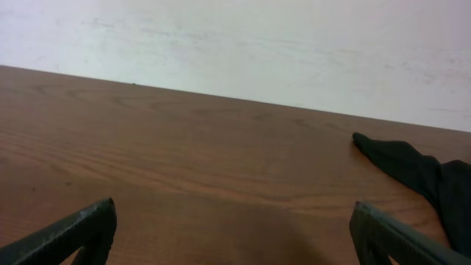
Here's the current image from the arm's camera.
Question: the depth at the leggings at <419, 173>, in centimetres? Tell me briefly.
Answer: Somewhere near 38.6 cm.

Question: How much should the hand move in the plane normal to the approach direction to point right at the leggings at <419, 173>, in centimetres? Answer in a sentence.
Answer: Shift 30.3 cm right and 15.2 cm down.

